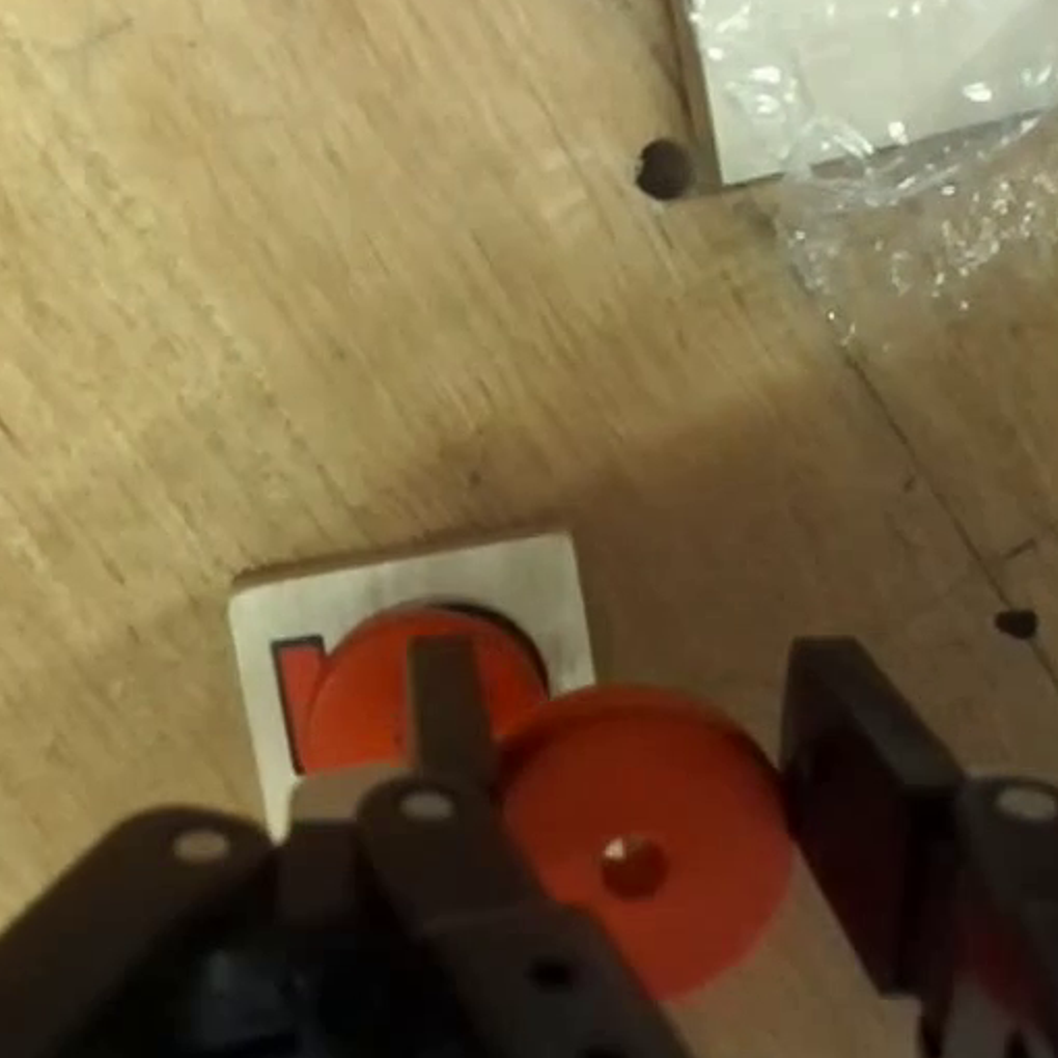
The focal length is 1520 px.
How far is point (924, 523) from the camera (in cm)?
23.8
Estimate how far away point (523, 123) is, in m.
0.231
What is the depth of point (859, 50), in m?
0.203
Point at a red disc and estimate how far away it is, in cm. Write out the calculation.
Pixel: (648, 832)
Edge pixels: (541, 710), (764, 927)
Size in the image = sqrt((764 - 541)^2 + (927 - 710)^2) = 311 px
Actual size ≈ 3.2 cm
Depth = focal length * actual size / size in the image = 1520 * 3.2 / 311 = 15.6 cm
